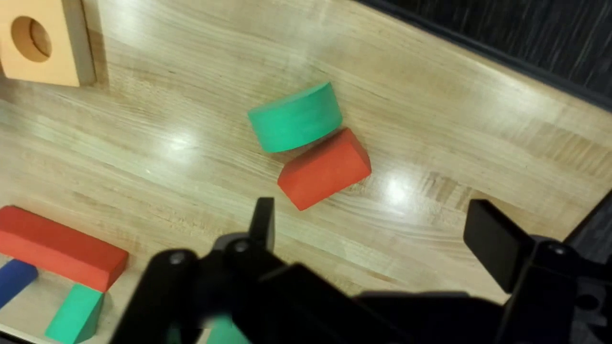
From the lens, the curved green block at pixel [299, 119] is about 11.2 in away.
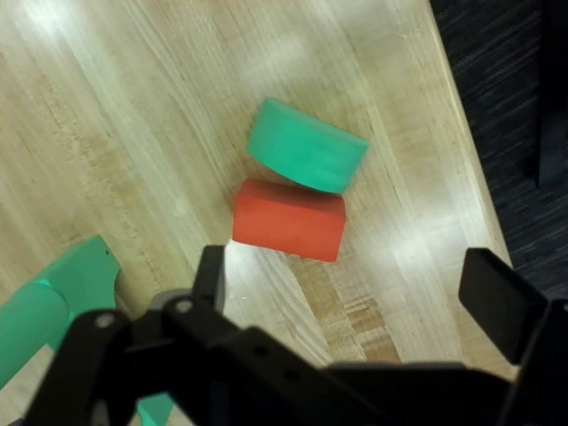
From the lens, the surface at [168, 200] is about 13.6 in away.
